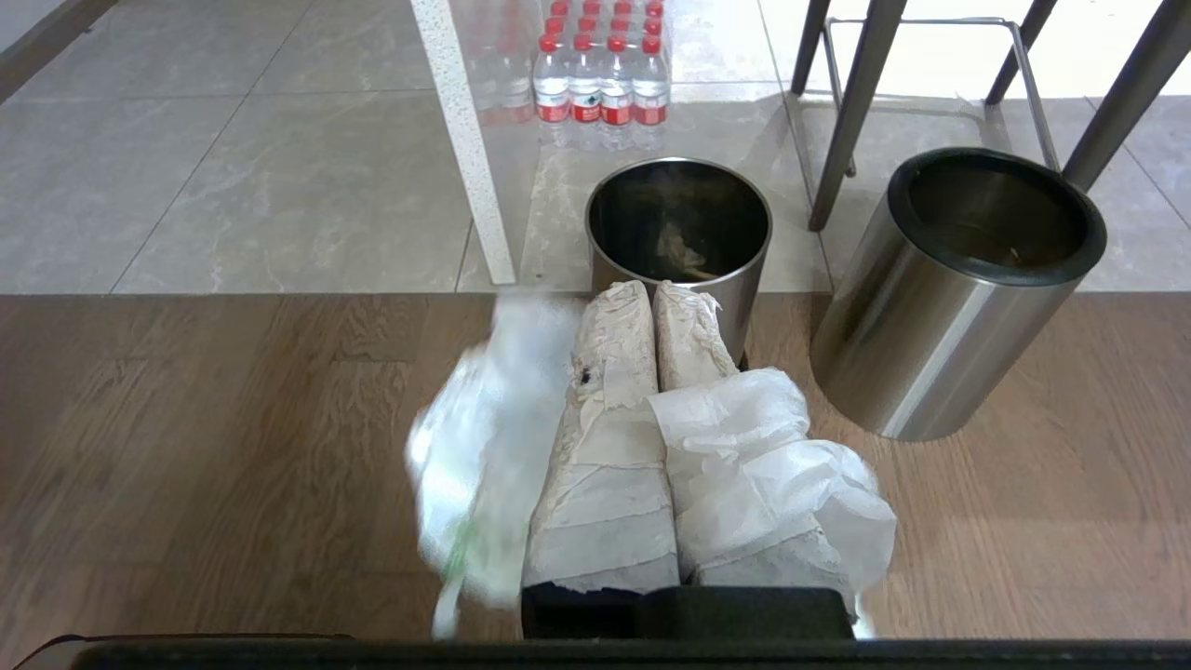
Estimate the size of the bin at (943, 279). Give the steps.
True size ≈ 36.7 cm
Endpoints: (838, 408), (1038, 165)
Size in pixels = sqrt((1038 - 838)^2 + (408 - 165)^2) = 315 px
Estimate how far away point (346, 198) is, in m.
1.152
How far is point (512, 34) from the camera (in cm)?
94.0
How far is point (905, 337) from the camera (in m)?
0.685
